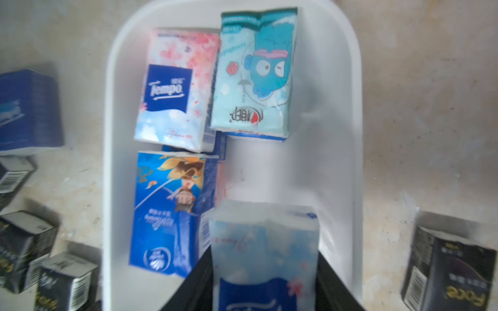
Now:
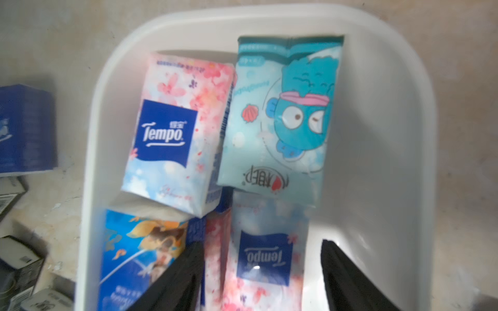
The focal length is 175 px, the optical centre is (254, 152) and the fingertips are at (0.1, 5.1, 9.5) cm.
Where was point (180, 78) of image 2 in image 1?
[177, 45]
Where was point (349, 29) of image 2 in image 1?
[301, 3]
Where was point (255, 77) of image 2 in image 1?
[235, 41]
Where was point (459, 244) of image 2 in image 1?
[403, 174]
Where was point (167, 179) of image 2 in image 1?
[172, 124]
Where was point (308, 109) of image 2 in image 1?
[273, 61]
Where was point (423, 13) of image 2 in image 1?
out of view
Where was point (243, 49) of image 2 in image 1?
[225, 21]
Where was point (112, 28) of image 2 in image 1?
[108, 18]
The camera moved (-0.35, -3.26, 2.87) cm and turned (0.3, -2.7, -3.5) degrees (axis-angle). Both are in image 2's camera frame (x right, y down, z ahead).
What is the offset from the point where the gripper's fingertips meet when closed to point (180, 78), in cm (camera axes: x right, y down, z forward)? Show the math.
In image 1: (177, 45)
Lens distortion: small, but non-square pixels can throw off triangulation
Depth by eye ≈ 8.8 cm
Right of the camera ≈ -3.8 cm
Down from the camera ≈ -3.5 cm
Offset = (right, down, depth) - fingertips = (-3.8, -3.5, 8.8) - (0.1, 5.1, 9.5) = (-3.9, -8.6, -0.7) cm
Would closing now pinch that exact spot? no
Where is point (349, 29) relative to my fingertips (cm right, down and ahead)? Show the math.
In image 1: (301, 3)
Lens distortion: small
Corrected for the turn = (301, 3) rotated by (-0.3, 2.7, 3.5) degrees = (319, 6)
Parallax in x = 319 - 349 = -30 px
Pixels from centre = 319 - 254 = 65 px
Depth = (focal length * move right - pixels from centre * move ahead) / parallax = (175 * (-0.35) - 65 * 2.87) / (-30) = (-61.25 - 186.55) / (-30) = -247.8 / (-30) = 8.3 cm
Right of the camera ≈ 4.5 cm
Down from the camera ≈ -5.4 cm
Offset = (right, down, depth) - fingertips = (4.5, -5.4, 8.3) - (0.1, 5.1, 9.5) = (4.4, -10.5, -1.2) cm
Would closing now pinch that exact spot? no
